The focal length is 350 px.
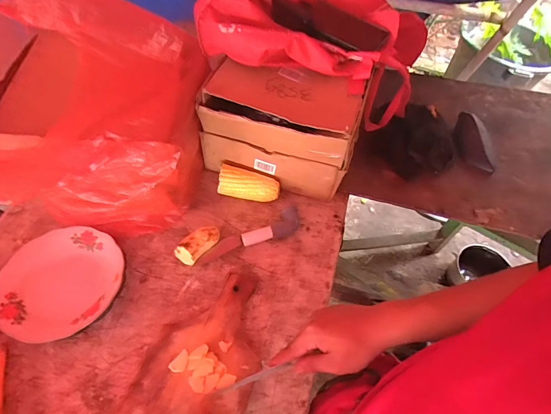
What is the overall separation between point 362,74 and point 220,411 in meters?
0.57

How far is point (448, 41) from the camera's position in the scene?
7.371ft

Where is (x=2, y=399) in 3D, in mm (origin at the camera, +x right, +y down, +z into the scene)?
(-364, 257, 471)

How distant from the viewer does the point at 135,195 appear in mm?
517

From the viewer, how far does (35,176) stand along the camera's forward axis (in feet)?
1.29

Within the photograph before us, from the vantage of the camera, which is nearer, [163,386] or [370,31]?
[163,386]

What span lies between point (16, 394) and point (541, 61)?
1853 mm

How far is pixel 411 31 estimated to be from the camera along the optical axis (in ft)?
2.33

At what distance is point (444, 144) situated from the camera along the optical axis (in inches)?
29.24

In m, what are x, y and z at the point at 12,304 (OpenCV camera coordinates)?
(-0.382, 0.142, 0.514)

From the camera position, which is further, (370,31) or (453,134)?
(453,134)

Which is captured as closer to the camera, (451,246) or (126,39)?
(126,39)

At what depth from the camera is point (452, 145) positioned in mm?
745

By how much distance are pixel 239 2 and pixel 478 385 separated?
577 millimetres

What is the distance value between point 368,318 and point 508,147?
59.7cm

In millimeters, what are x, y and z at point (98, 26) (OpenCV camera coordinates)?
(-265, -270, 529)

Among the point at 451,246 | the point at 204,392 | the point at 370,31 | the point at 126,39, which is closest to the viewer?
the point at 204,392

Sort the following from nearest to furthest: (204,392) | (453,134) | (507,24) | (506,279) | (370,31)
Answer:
1. (506,279)
2. (204,392)
3. (370,31)
4. (453,134)
5. (507,24)

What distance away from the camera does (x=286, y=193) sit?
2.250ft

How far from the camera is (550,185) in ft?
2.41

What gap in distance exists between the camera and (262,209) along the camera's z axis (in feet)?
2.20

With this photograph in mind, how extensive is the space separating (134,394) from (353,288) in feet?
3.42

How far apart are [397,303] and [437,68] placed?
7.543ft
